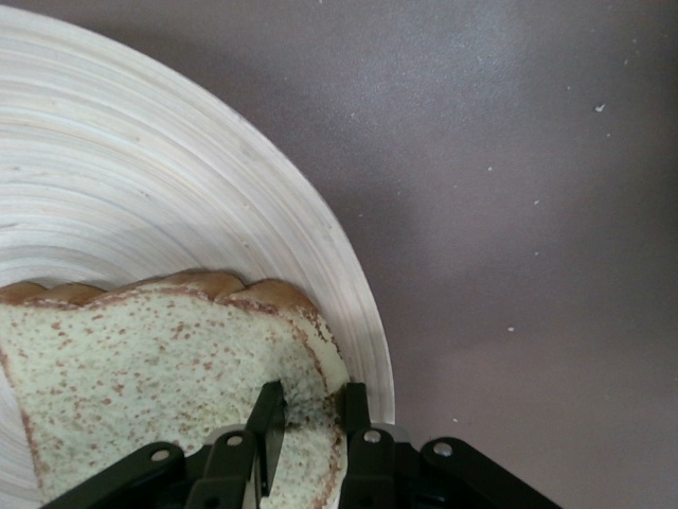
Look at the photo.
### How much further from the camera does the spot at pixel (583, 136) appear to be than the spot at pixel (122, 56)? Report lengths in millimetres. Roughly is fine.
Approx. 54 millimeters

### Tell me how far into the scene the spot at pixel (435, 16) sits, measured from the camera. Report lengths in millimetres. Roughly is fine.
Approx. 171 millimeters

### Between the spot at pixel (435, 16) and the spot at pixel (232, 367), how far is it? Report lengths in millimetres. Roughly is fine.
Approx. 166 millimeters

### Work out which of the spot at pixel (389, 217) and the spot at pixel (232, 367) is closer to the camera.
The spot at pixel (232, 367)

